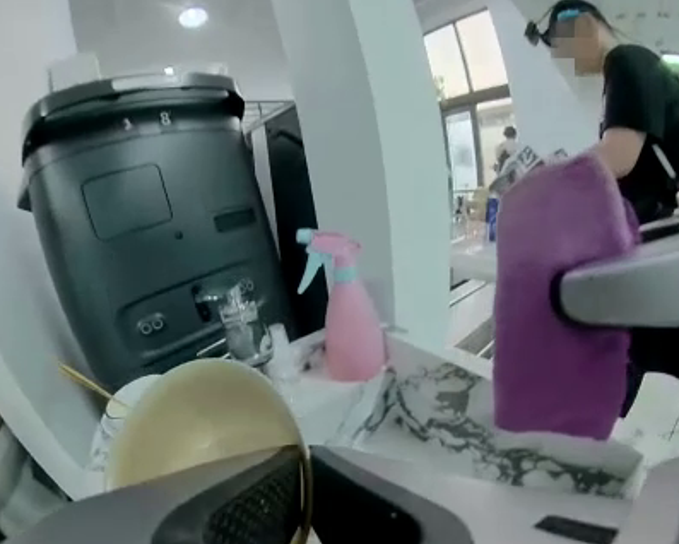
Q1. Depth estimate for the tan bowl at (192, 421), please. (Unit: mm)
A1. 108 millimetres

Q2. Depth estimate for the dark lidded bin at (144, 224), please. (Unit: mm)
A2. 423 millimetres

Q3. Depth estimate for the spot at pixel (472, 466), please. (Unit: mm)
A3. 275 millimetres

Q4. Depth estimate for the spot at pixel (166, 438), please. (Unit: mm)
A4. 101 millimetres

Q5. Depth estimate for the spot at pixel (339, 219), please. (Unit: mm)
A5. 589 millimetres

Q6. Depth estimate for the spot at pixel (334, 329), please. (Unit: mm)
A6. 339 millimetres

